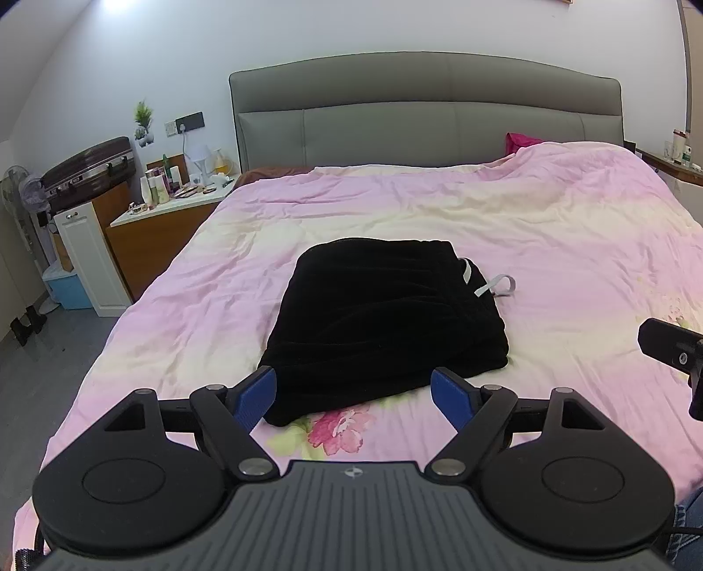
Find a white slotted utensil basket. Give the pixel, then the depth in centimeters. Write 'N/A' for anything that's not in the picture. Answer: N/A
Does this frame include the pink bedspread? Answer: yes
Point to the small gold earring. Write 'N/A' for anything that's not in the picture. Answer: N/A
